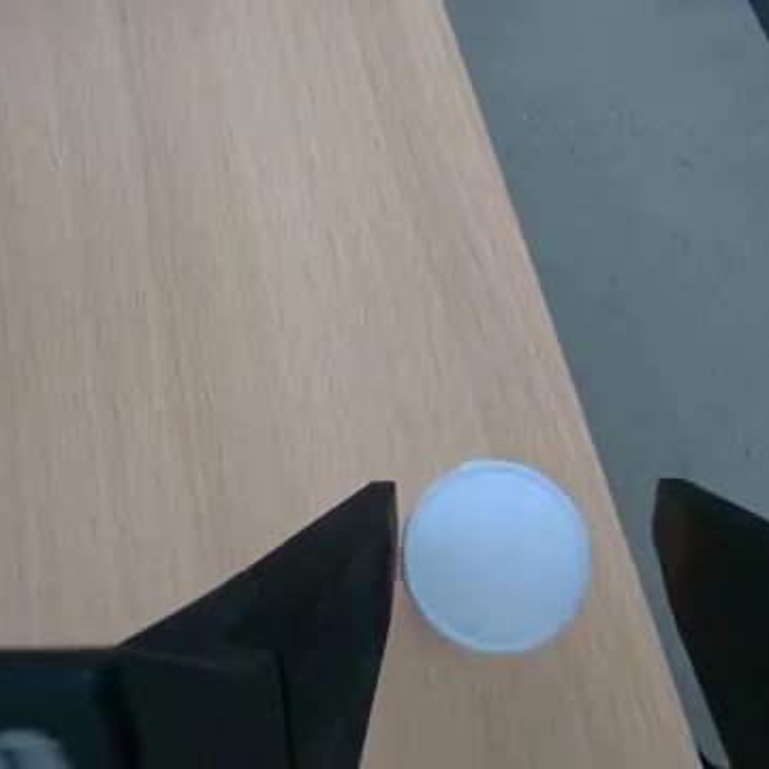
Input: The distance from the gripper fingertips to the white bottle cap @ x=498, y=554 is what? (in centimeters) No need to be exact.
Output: about 1 cm
